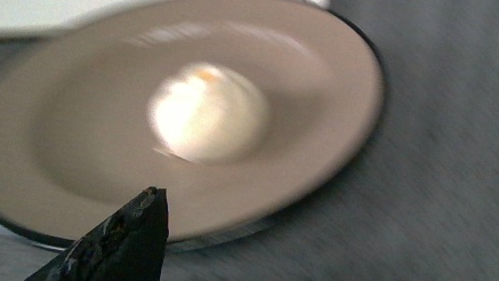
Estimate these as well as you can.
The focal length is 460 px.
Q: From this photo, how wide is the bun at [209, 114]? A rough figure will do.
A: Close to 2 in.
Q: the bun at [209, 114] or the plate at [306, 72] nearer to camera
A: The bun, by the look of it.
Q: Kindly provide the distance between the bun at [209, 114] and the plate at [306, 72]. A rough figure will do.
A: Approximately 3 in.
